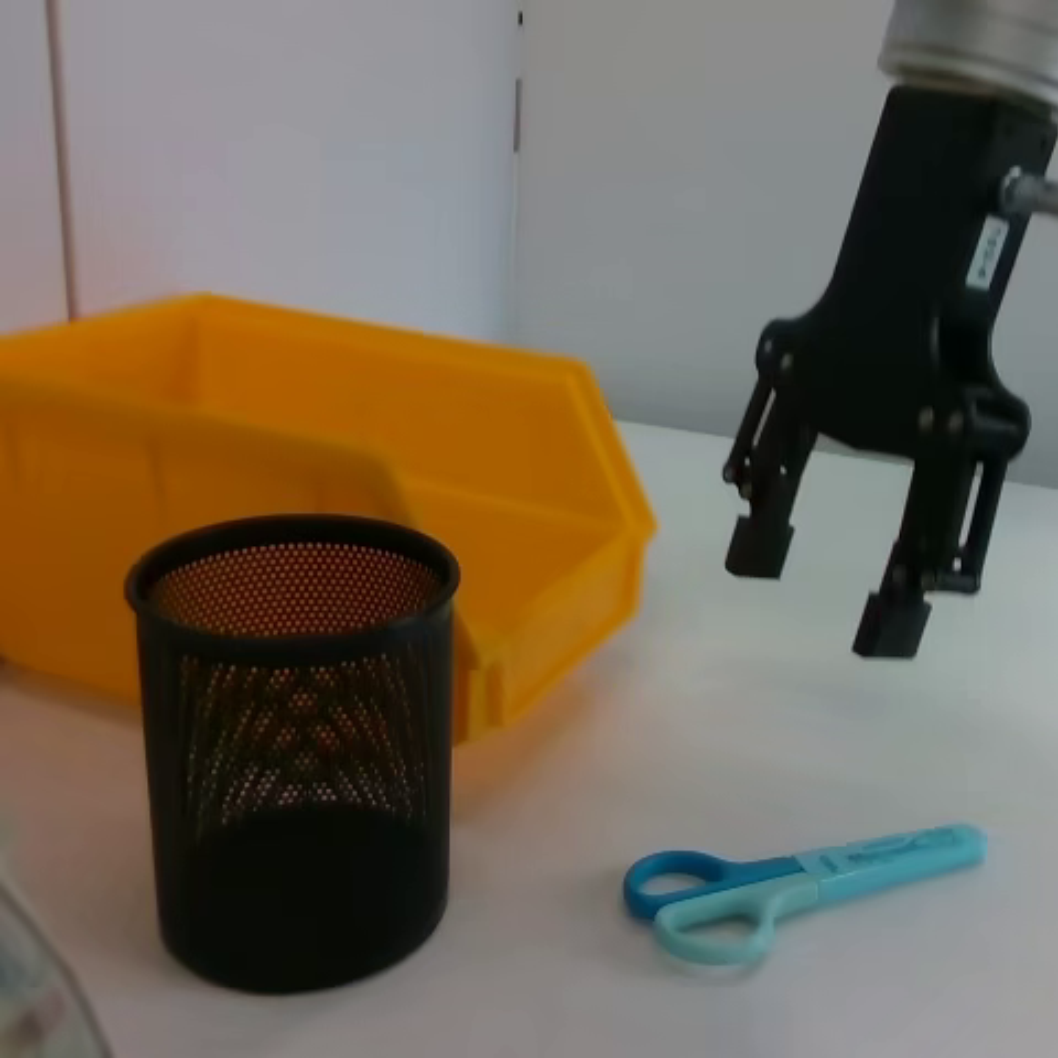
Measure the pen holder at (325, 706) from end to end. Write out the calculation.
Physical size ≈ 12.8 cm
Endpoints: (293, 516), (293, 990)
Size in the image = 990 − 516 = 474 px
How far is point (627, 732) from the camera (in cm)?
49.0
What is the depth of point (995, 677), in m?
0.555
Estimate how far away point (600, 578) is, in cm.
48.6
